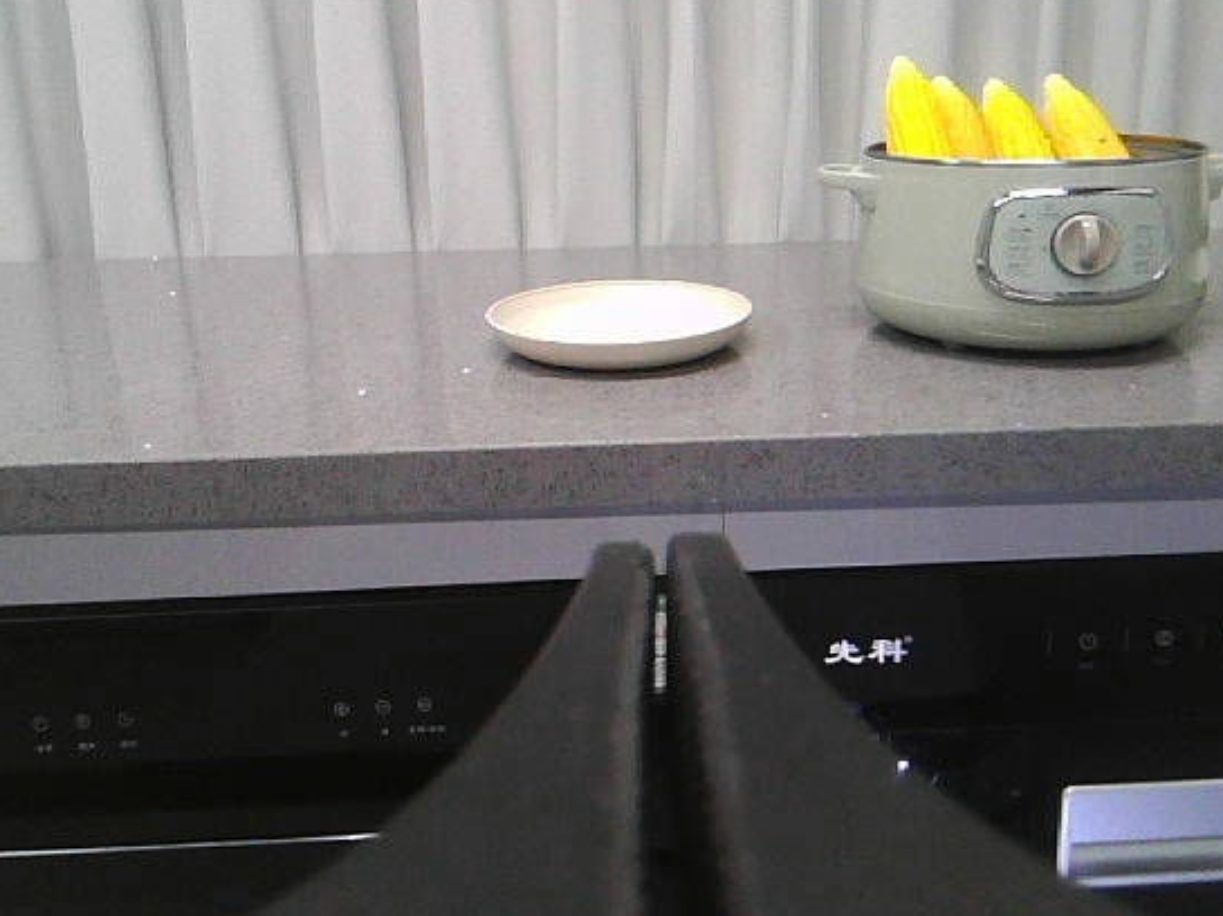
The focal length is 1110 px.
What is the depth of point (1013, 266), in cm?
74.7
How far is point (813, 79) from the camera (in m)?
1.177
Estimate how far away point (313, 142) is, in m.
1.209
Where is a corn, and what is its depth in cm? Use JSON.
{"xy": [1080, 133], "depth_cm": 84.5}
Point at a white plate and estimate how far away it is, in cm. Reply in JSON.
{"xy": [593, 324], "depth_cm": 90.4}
